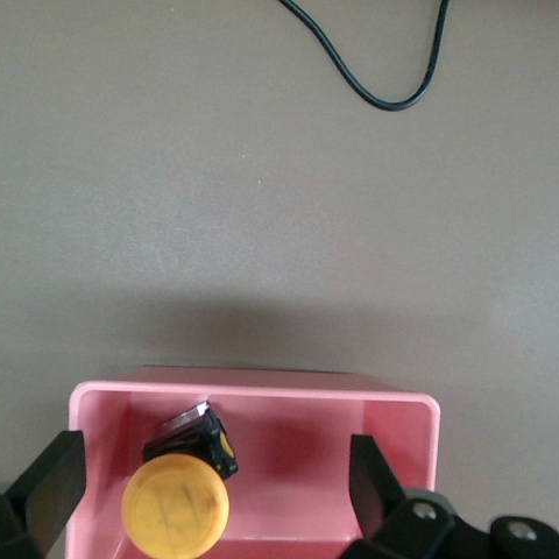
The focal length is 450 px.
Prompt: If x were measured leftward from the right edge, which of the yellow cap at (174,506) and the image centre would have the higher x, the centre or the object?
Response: the object

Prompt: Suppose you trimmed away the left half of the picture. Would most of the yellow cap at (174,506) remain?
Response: no

